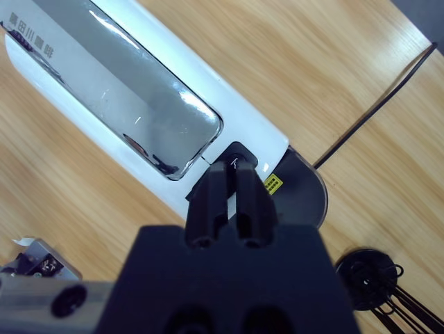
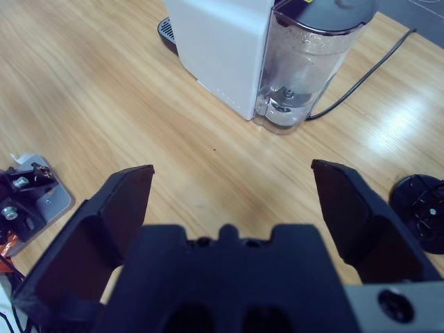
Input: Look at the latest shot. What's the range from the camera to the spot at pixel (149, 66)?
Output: 38.3 cm, roughly.
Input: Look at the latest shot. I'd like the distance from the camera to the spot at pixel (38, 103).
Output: Depth: 35.3 cm.
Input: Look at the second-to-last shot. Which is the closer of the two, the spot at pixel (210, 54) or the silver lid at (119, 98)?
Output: It looks like the silver lid at (119, 98) is nearer.
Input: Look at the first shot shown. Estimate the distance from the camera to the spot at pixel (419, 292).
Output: Maybe 35.4 cm.
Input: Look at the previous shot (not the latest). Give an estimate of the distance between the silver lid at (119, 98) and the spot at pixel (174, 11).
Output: The distance is about 29.5 cm.
